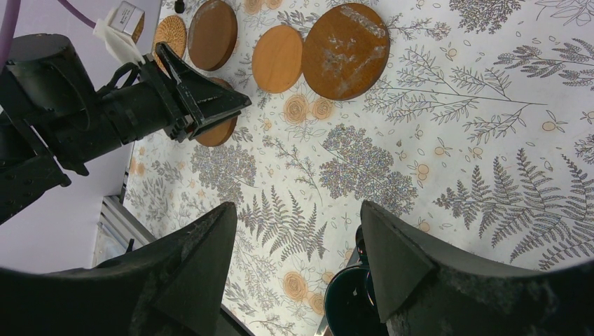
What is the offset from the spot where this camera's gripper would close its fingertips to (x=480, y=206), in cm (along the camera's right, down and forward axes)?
(17.2, 1.5, 13.5)

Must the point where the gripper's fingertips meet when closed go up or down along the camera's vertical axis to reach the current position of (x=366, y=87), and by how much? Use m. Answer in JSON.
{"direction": "up", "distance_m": 0.111}

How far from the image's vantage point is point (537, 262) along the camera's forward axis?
261 mm

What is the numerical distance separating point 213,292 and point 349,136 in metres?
0.277

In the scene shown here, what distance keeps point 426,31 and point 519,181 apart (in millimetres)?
171

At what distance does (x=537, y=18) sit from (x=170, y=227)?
1.958 feet

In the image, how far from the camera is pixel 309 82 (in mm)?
376

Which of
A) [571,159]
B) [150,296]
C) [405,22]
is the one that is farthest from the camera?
[405,22]

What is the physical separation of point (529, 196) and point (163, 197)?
564mm

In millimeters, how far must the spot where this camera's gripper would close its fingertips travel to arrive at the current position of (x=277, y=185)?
274

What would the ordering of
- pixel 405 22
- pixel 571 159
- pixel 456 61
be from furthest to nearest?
pixel 405 22, pixel 456 61, pixel 571 159

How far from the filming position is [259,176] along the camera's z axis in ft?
1.446

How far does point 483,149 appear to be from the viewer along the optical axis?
28.2cm

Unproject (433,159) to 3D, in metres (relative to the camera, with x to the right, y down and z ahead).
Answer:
(0.136, -0.012, 0.307)

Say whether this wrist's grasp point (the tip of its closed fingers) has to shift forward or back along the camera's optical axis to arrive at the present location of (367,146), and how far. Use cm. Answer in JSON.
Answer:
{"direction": "forward", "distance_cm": 19.7}

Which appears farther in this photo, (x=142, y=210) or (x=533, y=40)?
(x=142, y=210)

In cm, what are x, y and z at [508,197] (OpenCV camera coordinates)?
(18.9, 2.4, 27.2)

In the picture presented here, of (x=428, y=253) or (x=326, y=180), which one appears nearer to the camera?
(x=428, y=253)

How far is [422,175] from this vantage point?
314mm

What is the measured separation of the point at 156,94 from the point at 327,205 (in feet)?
0.772

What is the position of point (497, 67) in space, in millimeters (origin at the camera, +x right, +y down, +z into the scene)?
(181, -95, 274)

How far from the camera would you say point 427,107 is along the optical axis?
0.309 metres

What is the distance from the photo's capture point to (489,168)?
27.9 centimetres

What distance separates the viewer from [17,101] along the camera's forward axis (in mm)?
255

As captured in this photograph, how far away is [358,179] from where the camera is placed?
1.162 ft

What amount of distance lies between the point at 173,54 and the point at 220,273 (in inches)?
11.63

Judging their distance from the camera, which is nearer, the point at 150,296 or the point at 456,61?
the point at 150,296
